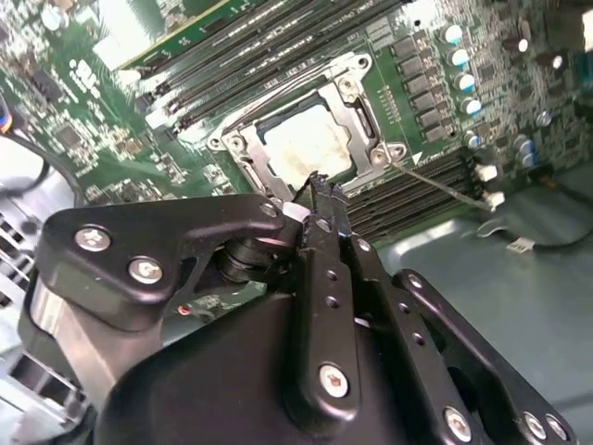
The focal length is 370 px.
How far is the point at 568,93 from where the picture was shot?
0.666ft

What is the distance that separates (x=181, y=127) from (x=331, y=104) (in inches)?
3.35

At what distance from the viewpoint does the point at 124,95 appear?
20.2 cm

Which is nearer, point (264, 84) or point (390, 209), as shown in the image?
point (264, 84)

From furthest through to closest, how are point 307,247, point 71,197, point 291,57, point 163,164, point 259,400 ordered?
point 71,197, point 163,164, point 291,57, point 307,247, point 259,400

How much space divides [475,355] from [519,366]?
86 millimetres

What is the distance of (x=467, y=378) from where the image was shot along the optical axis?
0.314ft

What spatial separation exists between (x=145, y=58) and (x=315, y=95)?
8.6 centimetres

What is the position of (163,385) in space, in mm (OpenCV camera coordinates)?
(-20, 25, 55)

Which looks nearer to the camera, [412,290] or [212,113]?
[412,290]

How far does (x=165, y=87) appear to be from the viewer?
0.195 metres

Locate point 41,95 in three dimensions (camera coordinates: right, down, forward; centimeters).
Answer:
(-14.0, -7.0, 20.1)

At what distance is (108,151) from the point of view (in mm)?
219

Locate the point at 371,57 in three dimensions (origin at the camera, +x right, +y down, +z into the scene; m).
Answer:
(0.040, -0.086, 0.193)

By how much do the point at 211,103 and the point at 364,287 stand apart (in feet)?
0.475

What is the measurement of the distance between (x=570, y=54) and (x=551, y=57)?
0.016 meters

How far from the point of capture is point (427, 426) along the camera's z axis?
6.3 cm

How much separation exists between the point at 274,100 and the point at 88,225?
0.149 metres

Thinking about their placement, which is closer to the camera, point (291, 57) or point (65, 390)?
point (291, 57)

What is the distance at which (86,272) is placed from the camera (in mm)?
64

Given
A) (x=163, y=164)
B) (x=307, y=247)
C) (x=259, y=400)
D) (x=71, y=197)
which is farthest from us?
(x=71, y=197)

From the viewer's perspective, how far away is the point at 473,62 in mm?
194

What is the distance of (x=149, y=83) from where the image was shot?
193 millimetres
